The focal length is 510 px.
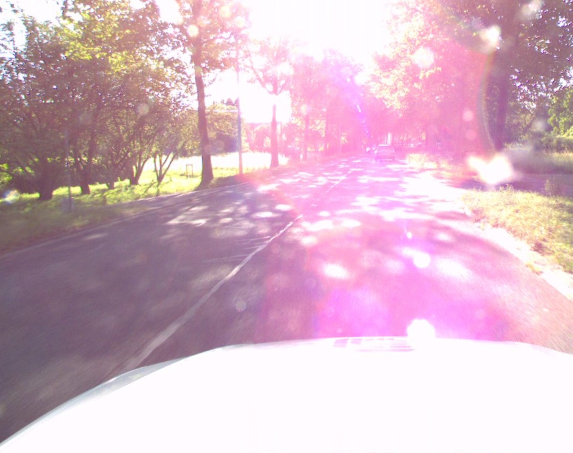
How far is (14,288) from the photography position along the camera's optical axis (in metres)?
6.36

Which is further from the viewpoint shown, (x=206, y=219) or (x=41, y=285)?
(x=206, y=219)

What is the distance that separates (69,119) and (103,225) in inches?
708

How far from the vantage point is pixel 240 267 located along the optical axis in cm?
682

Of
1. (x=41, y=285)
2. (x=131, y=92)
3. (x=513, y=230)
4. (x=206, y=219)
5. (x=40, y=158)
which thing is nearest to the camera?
(x=41, y=285)

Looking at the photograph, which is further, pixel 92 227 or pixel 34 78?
pixel 34 78

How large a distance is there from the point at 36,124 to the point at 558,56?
23983mm

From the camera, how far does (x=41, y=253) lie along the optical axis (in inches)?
330

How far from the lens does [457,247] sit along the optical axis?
753cm

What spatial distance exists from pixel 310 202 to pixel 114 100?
65.5 feet

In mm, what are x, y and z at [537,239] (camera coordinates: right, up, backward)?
(3586, -205, -6961)

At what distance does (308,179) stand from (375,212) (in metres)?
12.0

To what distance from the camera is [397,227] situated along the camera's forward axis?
9.45 meters

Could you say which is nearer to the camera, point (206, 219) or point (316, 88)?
point (206, 219)

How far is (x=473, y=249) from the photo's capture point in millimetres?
7262

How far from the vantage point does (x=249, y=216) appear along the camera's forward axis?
1160 cm

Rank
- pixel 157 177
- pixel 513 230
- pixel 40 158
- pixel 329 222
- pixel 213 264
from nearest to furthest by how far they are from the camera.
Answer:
pixel 213 264, pixel 513 230, pixel 329 222, pixel 40 158, pixel 157 177

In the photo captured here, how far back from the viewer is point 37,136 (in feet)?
83.4

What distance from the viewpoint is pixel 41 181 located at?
96.0 feet

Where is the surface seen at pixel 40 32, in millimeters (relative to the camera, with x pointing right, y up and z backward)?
(-12881, 10318, -28552)

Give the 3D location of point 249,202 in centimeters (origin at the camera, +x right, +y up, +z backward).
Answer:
(-91, 71, -1463)

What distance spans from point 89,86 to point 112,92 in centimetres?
349

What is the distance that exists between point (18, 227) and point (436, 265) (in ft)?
25.1
